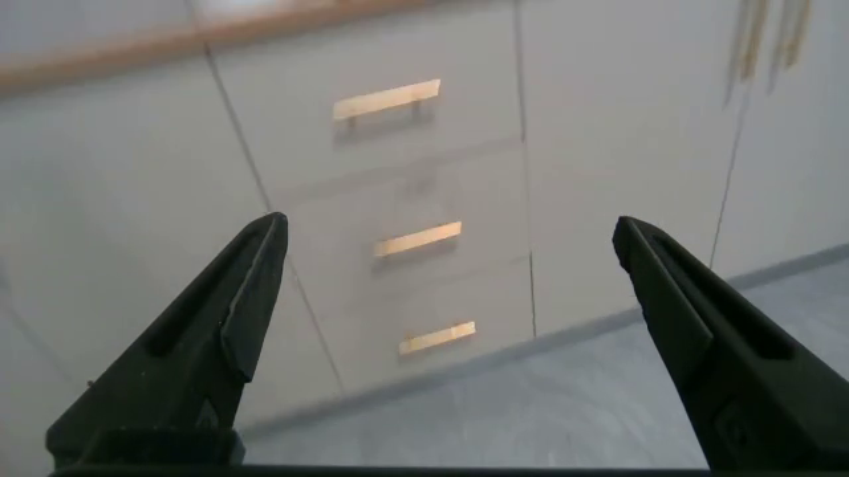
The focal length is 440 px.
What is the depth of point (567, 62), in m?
0.64
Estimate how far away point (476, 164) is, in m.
0.68
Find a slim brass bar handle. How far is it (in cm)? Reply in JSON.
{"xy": [438, 233], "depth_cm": 71.3}
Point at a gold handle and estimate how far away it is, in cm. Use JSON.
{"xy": [354, 106], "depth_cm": 59.3}
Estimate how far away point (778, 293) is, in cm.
104.4
